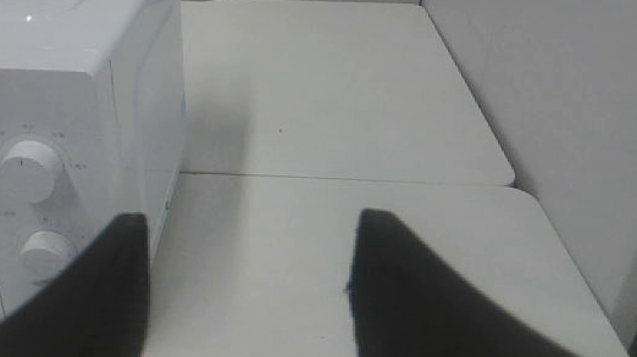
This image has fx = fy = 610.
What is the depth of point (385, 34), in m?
1.056
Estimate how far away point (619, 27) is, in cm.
52.5
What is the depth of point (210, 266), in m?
0.577
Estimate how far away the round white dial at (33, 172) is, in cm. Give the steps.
True size: about 3.6 cm
Edges: (3, 157), (57, 184)
Size in the image = sqrt((57 - 3)^2 + (184 - 157)^2) = 60 px
Depth = focal length * true size / size in the image = 610 * 3.6 / 60 = 36.6 cm
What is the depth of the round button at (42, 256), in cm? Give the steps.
True size: about 3.3 cm
Edges: (28, 271), (63, 235)
Size in the image = sqrt((63 - 28)^2 + (271 - 235)^2) = 50 px
Depth = focal length * true size / size in the image = 610 * 3.3 / 50 = 40.3 cm
